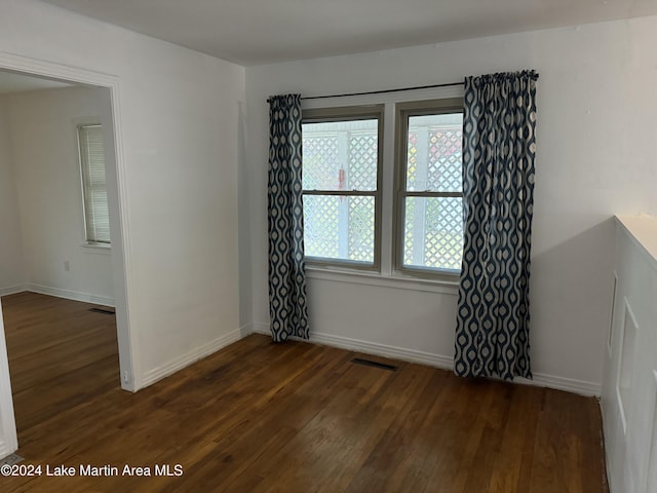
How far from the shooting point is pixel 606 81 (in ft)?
9.11

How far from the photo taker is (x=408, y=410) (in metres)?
2.89

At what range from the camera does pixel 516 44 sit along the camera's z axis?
117 inches

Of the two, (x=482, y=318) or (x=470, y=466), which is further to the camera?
(x=482, y=318)

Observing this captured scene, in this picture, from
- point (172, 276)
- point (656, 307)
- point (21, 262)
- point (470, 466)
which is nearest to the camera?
point (656, 307)

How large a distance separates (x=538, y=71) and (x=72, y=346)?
4308mm

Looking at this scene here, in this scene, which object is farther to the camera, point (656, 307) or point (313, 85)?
point (313, 85)

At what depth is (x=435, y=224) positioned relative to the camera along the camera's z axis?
3.47 metres

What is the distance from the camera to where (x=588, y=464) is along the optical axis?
233 cm

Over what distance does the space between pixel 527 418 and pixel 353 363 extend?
1.34 meters

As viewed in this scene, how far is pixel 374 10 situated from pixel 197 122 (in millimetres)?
1651

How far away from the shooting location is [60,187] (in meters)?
5.28

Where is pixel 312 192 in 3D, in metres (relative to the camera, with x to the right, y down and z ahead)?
(-0.14, -0.47, 3.90)

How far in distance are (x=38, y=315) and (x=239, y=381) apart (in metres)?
2.89

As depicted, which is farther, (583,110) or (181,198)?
(181,198)

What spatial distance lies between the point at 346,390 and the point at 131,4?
9.02ft

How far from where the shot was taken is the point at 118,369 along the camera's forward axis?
3480mm

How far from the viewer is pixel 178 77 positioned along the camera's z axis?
3.32 metres

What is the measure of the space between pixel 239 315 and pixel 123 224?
1.52m

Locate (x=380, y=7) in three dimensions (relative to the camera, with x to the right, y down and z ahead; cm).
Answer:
(29, -135, 252)

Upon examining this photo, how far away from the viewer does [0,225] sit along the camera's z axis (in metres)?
5.50

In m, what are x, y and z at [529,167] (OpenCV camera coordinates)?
(1.33, -0.52, 2.95)

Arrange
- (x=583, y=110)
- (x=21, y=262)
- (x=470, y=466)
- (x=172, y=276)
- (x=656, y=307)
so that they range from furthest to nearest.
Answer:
(x=21, y=262) → (x=172, y=276) → (x=583, y=110) → (x=470, y=466) → (x=656, y=307)
